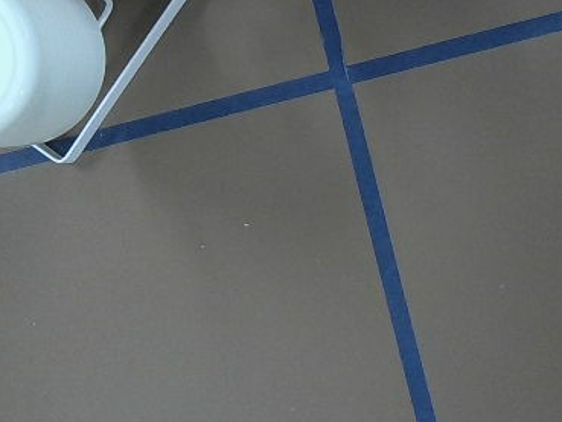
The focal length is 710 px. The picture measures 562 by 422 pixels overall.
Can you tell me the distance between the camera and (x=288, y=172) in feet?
1.230

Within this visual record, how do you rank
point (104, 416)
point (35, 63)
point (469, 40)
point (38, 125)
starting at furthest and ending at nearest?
1. point (104, 416)
2. point (469, 40)
3. point (38, 125)
4. point (35, 63)

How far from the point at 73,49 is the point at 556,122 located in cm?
24.1

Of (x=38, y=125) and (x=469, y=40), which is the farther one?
(x=469, y=40)

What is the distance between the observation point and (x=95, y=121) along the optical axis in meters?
0.378

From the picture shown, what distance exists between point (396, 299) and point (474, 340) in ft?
0.148

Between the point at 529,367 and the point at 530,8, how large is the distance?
7.32 inches

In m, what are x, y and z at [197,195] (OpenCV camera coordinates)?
(-0.045, -0.008, 0.380)

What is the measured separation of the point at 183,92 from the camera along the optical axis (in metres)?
0.377

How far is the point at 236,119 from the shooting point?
1.233 feet

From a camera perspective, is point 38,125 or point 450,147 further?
point 450,147

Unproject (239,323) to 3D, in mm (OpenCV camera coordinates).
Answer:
(-22, 60, 382)

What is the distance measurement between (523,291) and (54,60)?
0.257m

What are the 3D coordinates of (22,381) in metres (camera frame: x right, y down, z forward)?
(-0.141, 0.092, 0.394)

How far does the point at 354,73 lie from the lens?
369 mm

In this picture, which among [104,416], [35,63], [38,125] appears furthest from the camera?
[104,416]

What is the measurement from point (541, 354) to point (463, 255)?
64mm

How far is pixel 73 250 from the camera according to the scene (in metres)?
0.388

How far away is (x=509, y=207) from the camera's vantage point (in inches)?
14.41

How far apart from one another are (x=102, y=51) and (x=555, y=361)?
0.886 feet

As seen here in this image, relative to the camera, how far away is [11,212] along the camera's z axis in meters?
0.389

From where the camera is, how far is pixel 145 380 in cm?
38.8
